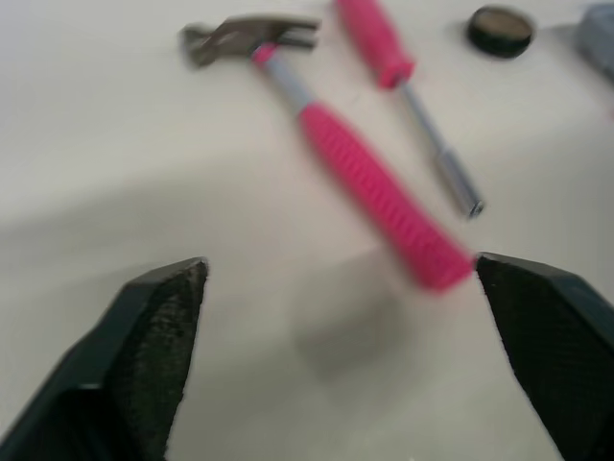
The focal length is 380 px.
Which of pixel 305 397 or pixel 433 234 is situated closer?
pixel 305 397

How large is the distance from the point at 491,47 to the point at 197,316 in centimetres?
22.8

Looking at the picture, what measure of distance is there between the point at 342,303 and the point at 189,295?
56mm

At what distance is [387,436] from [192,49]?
0.178 m

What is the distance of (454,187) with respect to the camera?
0.159 m

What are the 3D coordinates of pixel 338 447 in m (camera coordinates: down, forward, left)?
(0.059, 0.103, -0.007)

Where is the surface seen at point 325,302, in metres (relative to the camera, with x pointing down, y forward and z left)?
(0.023, 0.125, -0.005)

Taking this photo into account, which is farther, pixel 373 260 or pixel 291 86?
pixel 291 86

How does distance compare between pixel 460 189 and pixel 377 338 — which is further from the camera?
pixel 460 189

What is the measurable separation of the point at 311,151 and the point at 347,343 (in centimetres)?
8.1

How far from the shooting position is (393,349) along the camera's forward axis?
0.118m

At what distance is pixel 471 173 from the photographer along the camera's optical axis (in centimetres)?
16.5

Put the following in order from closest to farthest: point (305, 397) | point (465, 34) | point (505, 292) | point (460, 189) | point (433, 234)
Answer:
point (505, 292) → point (305, 397) → point (433, 234) → point (460, 189) → point (465, 34)

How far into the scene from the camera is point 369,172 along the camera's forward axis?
0.145m

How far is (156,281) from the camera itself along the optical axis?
73mm

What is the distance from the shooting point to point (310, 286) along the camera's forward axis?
0.416ft

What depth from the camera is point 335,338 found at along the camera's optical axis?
0.119 metres

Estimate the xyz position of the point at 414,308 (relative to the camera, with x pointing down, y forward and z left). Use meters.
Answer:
(0.026, 0.127, -0.035)

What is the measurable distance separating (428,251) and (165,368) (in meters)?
0.092

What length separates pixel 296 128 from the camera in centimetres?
16.4

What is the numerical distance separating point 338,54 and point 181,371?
0.178 m

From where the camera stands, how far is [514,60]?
0.222 metres

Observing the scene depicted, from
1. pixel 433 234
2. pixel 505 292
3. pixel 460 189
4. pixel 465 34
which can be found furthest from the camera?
pixel 465 34
